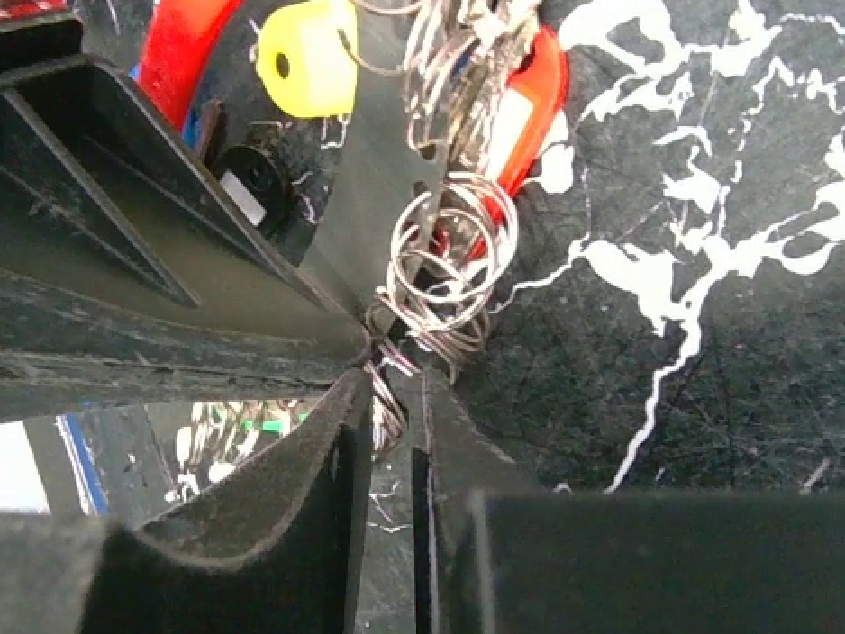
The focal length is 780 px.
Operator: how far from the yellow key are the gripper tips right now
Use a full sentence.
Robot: The yellow key sits 6.6 centimeters from the gripper's fingertips.
